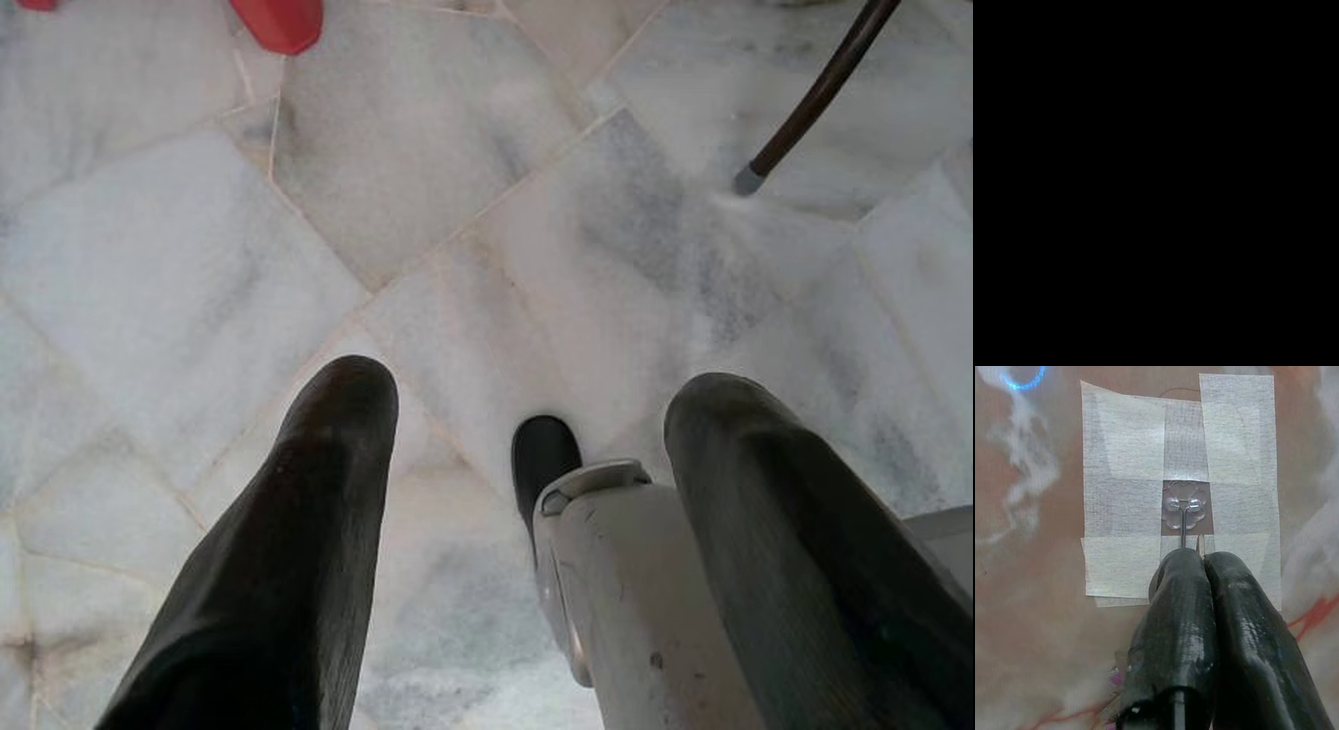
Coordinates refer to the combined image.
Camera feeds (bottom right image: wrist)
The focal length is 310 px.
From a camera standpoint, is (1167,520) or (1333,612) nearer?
(1167,520)

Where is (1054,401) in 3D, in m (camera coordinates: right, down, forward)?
(-0.043, -0.061, 0.129)

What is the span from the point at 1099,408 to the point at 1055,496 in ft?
0.141

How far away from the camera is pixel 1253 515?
0.498 ft

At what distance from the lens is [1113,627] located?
0.516 feet

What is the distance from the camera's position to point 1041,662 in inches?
6.18

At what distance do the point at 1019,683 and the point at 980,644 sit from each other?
1.08 inches

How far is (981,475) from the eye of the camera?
0.434 feet

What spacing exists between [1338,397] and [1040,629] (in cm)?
18.5

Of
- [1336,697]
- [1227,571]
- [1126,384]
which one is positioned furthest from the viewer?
[1336,697]

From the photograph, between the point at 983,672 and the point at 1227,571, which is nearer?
the point at 1227,571

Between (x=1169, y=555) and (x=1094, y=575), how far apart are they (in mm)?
64

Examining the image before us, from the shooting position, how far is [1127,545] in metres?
0.147

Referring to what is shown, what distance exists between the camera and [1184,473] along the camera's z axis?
14.2 centimetres

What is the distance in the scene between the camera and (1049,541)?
142mm

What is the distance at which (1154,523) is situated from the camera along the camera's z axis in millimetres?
146

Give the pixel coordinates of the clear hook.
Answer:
(1184,508)

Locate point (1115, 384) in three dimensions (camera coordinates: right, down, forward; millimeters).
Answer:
(-18, -69, 129)
